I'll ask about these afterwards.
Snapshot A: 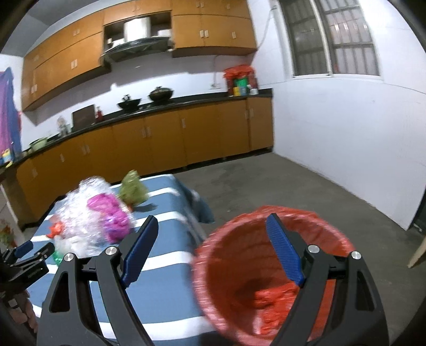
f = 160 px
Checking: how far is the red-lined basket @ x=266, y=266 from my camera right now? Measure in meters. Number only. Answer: 0.35
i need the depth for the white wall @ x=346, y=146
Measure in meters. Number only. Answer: 1.01
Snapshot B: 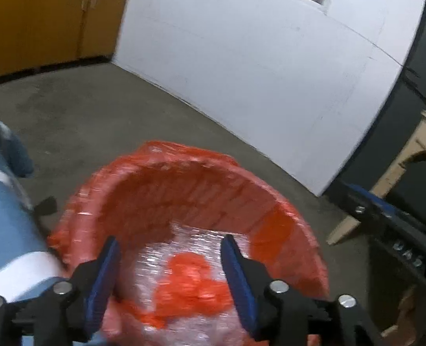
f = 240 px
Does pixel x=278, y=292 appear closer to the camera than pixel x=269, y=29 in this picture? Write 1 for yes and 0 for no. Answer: 1
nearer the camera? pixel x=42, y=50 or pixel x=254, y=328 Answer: pixel x=254, y=328
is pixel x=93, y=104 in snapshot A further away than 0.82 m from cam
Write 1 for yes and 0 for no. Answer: 1
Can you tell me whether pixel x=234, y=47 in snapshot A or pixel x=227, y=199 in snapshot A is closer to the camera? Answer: pixel x=227, y=199 in snapshot A
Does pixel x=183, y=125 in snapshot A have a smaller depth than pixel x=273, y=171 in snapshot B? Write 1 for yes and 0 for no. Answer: 0
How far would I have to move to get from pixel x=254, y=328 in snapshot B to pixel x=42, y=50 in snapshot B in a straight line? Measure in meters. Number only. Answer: 1.85
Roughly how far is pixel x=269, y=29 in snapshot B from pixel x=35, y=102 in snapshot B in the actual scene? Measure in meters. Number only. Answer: 1.39
